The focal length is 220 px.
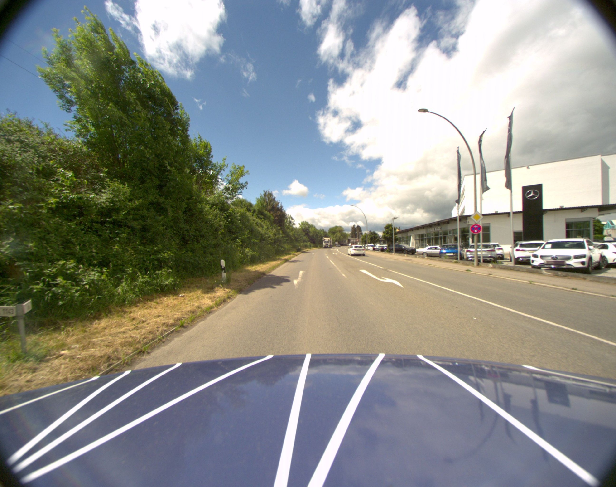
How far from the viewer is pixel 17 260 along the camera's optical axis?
13.2 feet

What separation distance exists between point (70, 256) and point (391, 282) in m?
10.1

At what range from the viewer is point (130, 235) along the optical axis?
744 centimetres

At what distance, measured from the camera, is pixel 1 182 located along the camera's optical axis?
5.12m

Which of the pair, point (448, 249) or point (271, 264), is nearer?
point (271, 264)

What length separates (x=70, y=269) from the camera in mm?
5036

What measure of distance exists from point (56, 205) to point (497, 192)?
39.4 meters

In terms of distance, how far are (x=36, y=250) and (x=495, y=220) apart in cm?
3919

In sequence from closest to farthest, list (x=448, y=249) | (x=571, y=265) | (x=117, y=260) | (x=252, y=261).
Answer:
(x=117, y=260)
(x=571, y=265)
(x=252, y=261)
(x=448, y=249)

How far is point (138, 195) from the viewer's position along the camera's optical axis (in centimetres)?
768

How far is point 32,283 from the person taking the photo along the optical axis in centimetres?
398

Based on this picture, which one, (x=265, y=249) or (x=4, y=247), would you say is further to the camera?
(x=265, y=249)

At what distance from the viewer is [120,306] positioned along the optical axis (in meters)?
5.15

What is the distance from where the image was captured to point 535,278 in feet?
31.8

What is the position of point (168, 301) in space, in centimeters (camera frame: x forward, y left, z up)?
(640, 416, -163)

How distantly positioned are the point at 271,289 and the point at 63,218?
6.07 metres

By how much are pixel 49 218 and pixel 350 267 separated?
13.5 meters

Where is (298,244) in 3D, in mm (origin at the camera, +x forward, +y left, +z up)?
(43849, 2118, 340)

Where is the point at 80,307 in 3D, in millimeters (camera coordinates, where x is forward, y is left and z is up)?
(4386, 4641, -1236)

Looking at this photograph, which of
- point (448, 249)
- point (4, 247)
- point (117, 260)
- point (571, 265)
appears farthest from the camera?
point (448, 249)

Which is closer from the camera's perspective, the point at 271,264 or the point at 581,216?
the point at 271,264

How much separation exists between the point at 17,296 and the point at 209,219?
9528 millimetres

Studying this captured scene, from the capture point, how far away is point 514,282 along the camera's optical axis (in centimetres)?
900
